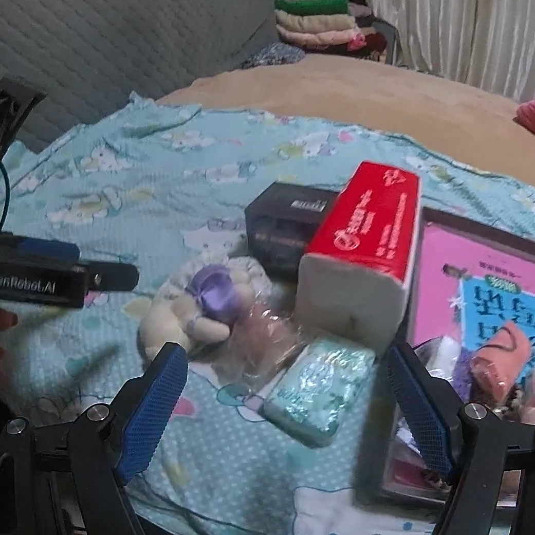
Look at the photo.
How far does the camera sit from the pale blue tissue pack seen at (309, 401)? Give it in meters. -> approx. 0.198 m
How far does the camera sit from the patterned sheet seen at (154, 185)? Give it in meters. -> approx. 0.428 m
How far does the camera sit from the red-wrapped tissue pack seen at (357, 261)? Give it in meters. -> approx. 0.200 m
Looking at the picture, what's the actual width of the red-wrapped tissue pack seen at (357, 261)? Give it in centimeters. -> approx. 7.2 cm
